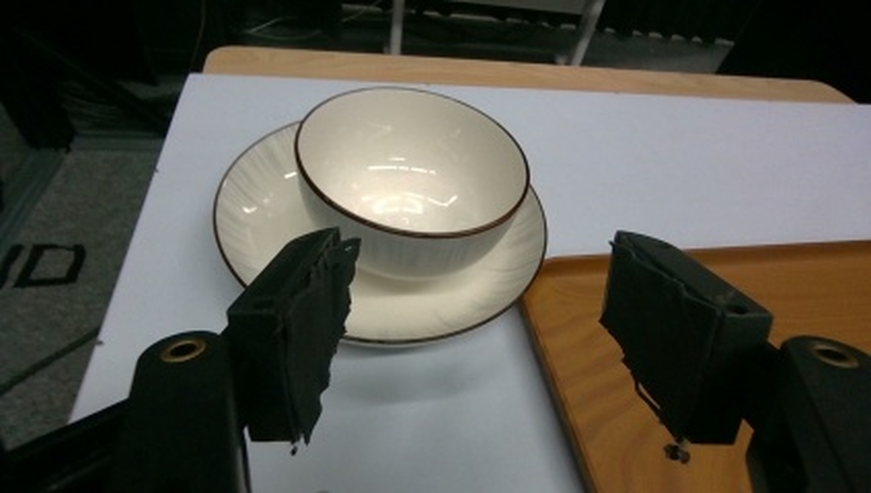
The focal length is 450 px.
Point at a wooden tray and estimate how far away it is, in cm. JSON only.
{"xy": [806, 280], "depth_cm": 30.1}
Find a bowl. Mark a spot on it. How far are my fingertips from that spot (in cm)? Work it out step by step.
Where the fingertips would meet: pixel (475, 254), depth ≈ 11.2 cm
Bowl: pixel (411, 165), depth ≈ 26.8 cm
Ahead = object depth − fingertip depth = 26.8 − 11.2 = 15.6 cm
Right of the fingertips ≈ -2.4 cm
Down from the fingertips ≈ -5.1 cm
Straight-line distance = √(ahead² + right² + down²) = √(15.6² + (-2.4)² + (-5.1)²) = 16.6 cm
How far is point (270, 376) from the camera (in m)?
0.07
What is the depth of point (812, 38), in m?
1.18
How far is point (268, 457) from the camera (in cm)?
18.3
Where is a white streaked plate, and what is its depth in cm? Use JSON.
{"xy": [407, 313], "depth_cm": 22.9}
